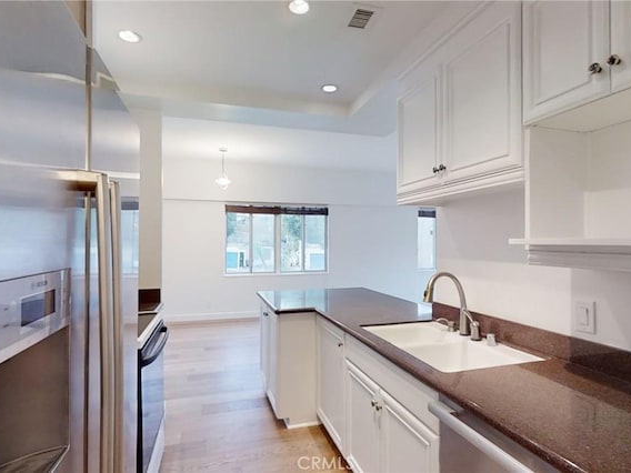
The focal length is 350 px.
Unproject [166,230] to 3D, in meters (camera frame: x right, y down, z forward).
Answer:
(-2.49, -0.10, 5.85)

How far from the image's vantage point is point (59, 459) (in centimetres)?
68

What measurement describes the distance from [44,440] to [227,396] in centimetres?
276

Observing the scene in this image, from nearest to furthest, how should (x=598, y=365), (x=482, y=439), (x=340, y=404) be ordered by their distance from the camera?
(x=482, y=439) < (x=598, y=365) < (x=340, y=404)

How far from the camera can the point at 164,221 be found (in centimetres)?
583

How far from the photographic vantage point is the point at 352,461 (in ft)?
6.62

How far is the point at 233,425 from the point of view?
8.88ft

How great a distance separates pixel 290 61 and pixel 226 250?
436 cm

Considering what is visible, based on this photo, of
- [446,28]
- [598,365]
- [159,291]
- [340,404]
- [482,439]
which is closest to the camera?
[482,439]

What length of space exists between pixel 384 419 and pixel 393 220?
5790 mm

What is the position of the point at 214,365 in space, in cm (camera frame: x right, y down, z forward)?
(-113, 146, 397)

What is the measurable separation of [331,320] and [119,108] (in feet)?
5.52

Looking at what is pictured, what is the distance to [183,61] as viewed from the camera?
239 centimetres

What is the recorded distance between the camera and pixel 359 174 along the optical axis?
271 inches

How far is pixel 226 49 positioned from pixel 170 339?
161 inches

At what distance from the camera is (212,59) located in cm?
237

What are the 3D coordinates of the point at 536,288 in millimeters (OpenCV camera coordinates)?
(998, 234, 1631)

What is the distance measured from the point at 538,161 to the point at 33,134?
1.51m

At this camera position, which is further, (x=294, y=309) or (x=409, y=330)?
(x=294, y=309)

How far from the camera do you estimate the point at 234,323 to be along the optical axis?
5.93m

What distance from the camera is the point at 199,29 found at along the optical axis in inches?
80.4

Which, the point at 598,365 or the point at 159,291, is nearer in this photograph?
the point at 598,365

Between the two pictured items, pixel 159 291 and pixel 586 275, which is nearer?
pixel 586 275
